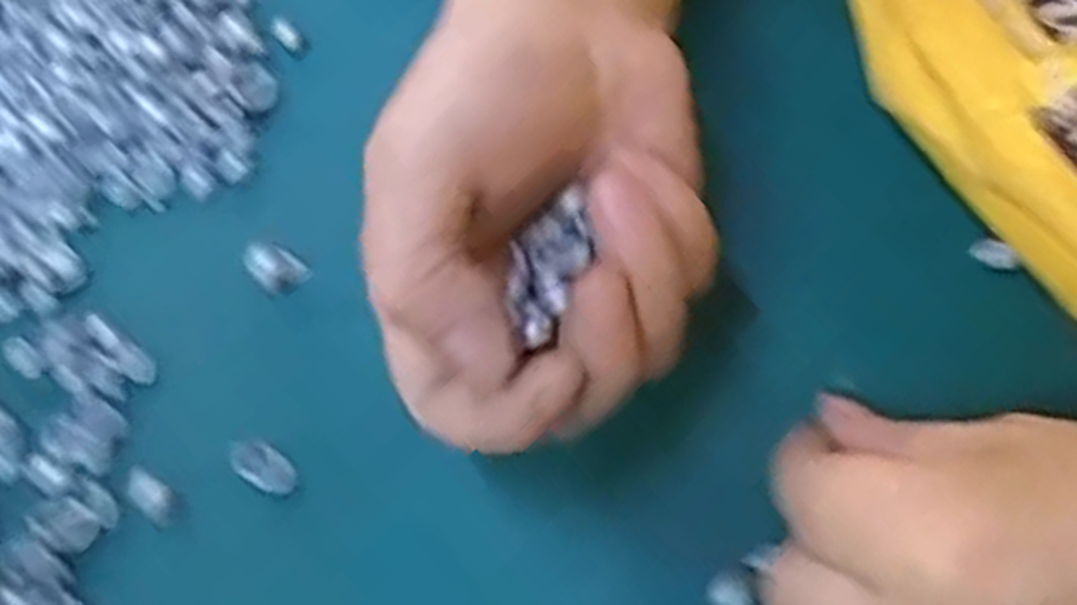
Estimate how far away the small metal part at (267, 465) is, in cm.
32.4
